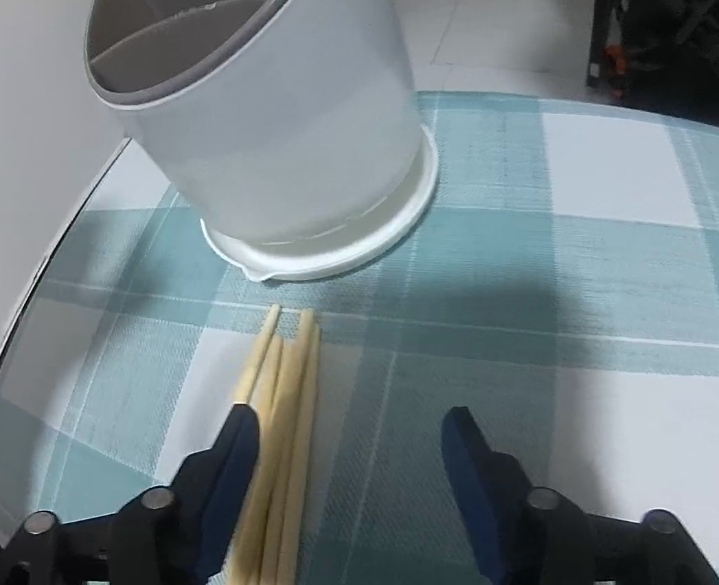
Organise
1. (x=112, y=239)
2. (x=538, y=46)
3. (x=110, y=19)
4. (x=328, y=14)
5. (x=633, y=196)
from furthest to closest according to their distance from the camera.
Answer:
(x=538, y=46)
(x=112, y=239)
(x=633, y=196)
(x=110, y=19)
(x=328, y=14)

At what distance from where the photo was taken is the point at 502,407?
0.134 meters

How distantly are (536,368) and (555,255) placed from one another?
0.049 meters

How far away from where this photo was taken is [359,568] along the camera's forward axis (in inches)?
4.56

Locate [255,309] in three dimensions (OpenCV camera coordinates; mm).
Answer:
(-44, 7, 177)

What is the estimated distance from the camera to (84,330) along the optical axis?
0.196 meters

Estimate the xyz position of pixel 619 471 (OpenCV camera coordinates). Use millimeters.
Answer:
(86, 58, 111)

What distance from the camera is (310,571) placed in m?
0.118

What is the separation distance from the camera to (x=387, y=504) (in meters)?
0.125

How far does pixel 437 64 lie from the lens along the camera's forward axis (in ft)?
3.120

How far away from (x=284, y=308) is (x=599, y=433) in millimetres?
130

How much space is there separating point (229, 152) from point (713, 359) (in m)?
0.185

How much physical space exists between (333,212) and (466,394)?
0.078 m

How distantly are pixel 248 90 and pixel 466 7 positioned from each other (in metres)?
1.391

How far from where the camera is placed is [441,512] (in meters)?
0.120

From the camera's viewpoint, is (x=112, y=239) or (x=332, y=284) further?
(x=112, y=239)

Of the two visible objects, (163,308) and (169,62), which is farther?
(163,308)

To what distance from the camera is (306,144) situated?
0.120 meters

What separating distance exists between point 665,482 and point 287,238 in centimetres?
16.3

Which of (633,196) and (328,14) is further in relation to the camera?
(633,196)

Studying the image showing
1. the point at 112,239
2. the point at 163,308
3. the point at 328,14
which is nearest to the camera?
the point at 328,14

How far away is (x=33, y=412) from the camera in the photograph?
17.6 centimetres

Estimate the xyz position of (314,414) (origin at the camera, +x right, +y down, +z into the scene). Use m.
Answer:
(-0.016, 0.044, 0.148)
